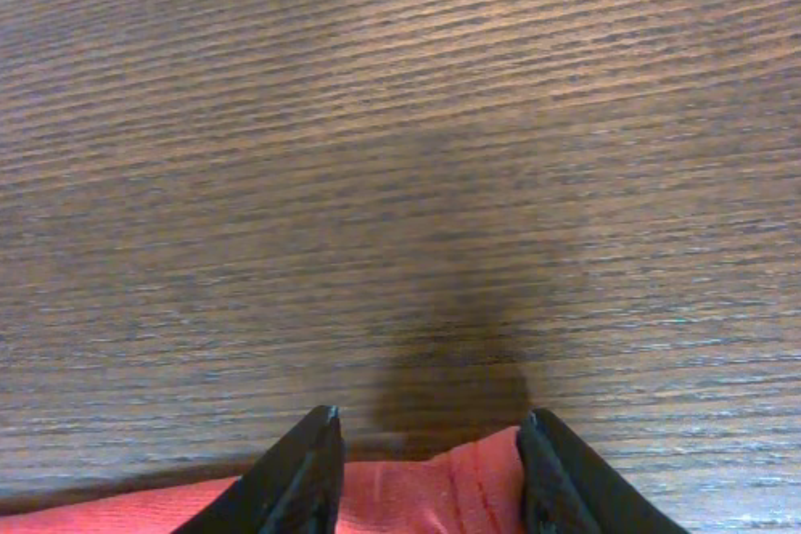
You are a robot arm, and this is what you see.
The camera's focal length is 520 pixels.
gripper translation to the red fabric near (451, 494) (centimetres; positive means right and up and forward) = [+0.4, -1.1, -0.4]
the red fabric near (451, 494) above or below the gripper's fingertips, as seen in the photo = below
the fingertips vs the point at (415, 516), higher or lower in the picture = higher
